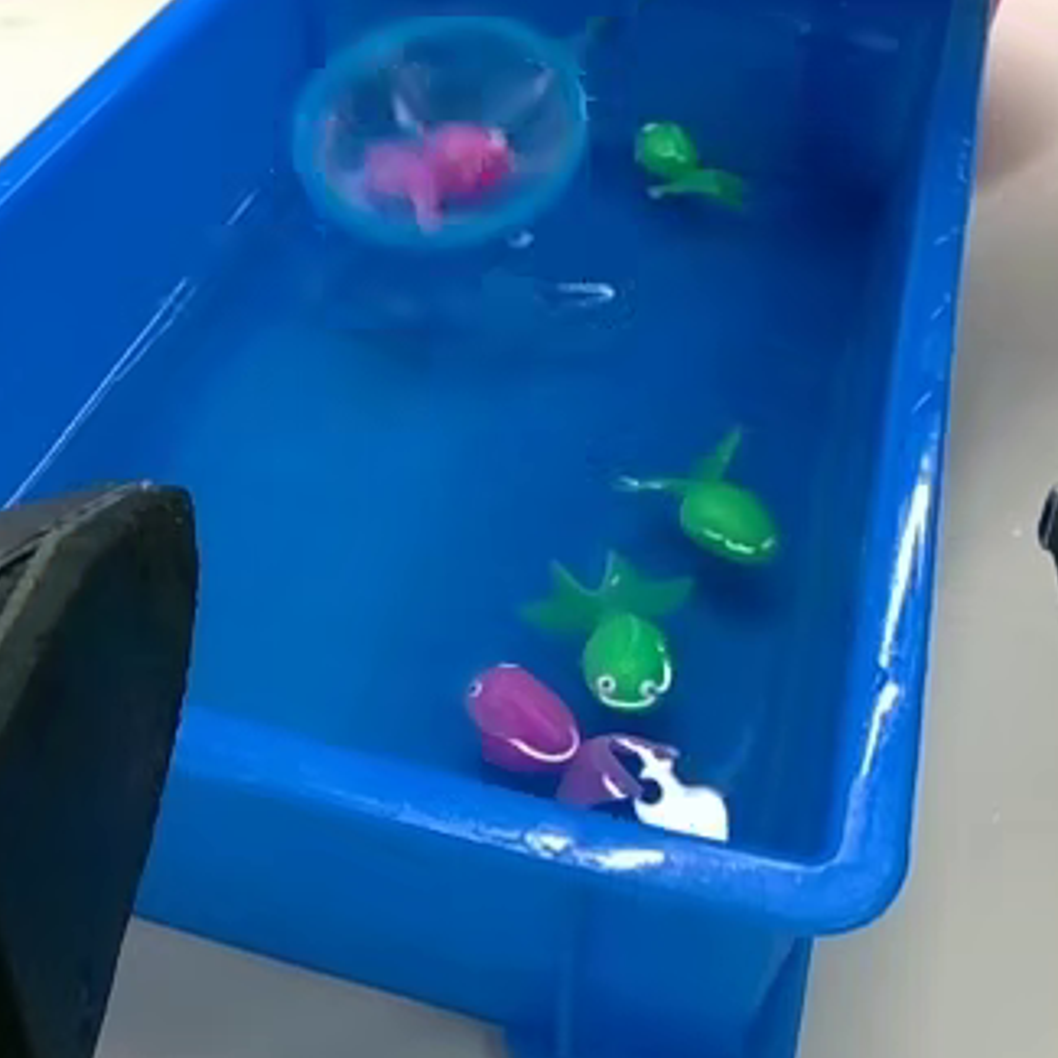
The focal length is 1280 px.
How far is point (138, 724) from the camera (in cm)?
8.2
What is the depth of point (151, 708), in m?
0.085
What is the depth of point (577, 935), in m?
0.174
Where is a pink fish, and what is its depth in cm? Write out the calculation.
Pixel: (444, 167)
Endpoints: (389, 198), (487, 128)
Size in the image = √((487 − 389)² + (198 − 128)²) = 120 px
Real size ≈ 3.1 cm
Depth = focal length × real size ÷ size in the image = 1280 × 3.1 ÷ 120 = 33.1 cm
